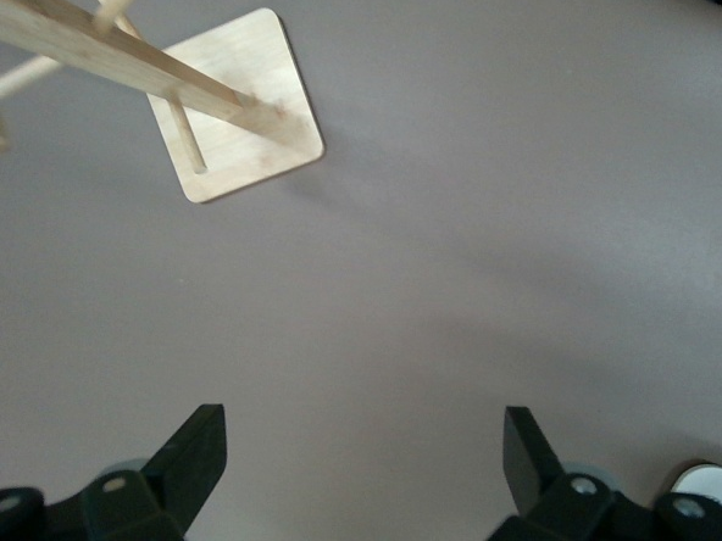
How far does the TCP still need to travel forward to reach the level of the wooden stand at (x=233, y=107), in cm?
The wooden stand at (x=233, y=107) is 32.7 centimetres ahead.
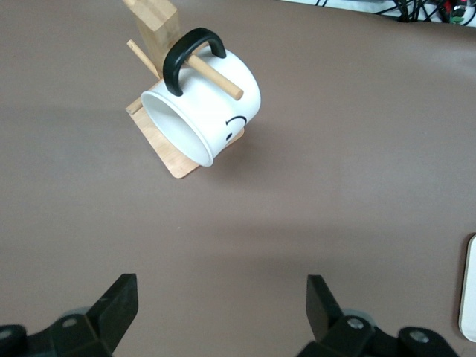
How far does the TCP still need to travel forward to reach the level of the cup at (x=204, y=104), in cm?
The cup at (x=204, y=104) is 10.3 centimetres ahead.
